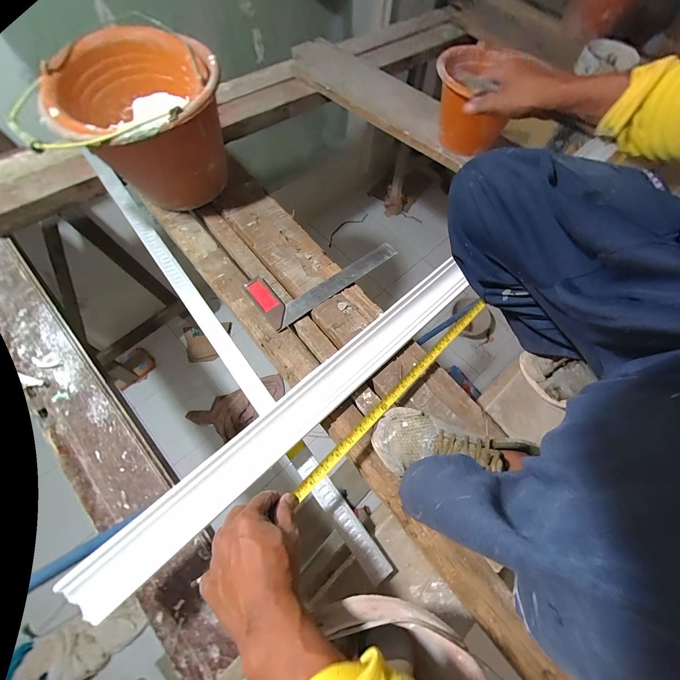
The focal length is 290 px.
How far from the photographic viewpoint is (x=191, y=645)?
1.439 feet

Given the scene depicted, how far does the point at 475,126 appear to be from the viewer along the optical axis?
30.39 inches

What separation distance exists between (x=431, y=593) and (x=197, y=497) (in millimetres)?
370

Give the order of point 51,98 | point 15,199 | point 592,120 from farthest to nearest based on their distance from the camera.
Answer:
point 15,199 → point 51,98 → point 592,120

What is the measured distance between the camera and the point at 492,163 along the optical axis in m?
0.439

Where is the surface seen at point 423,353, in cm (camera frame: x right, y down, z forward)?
(15.3, 2.5, 53.8)

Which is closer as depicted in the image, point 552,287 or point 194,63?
point 552,287

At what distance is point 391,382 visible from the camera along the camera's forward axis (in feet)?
1.660

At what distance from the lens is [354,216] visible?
2.097 m

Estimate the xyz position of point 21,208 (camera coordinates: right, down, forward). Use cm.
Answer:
(-74.6, -30.8, 68.8)

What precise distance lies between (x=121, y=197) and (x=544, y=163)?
861mm

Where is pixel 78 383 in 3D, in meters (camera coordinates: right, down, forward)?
(-0.517, 0.087, 0.581)

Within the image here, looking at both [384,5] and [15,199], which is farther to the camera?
[384,5]

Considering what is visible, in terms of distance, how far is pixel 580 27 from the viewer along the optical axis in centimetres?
103.2

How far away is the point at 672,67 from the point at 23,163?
1.272 m

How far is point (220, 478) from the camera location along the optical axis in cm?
41.2

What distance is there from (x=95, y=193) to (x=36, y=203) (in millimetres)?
122

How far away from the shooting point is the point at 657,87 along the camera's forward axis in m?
0.341

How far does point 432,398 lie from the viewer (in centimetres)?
50.0

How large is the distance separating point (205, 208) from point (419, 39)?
3.890 feet

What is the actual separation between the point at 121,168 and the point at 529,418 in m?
0.859

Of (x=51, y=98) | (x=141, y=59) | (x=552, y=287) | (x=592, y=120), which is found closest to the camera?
(x=552, y=287)
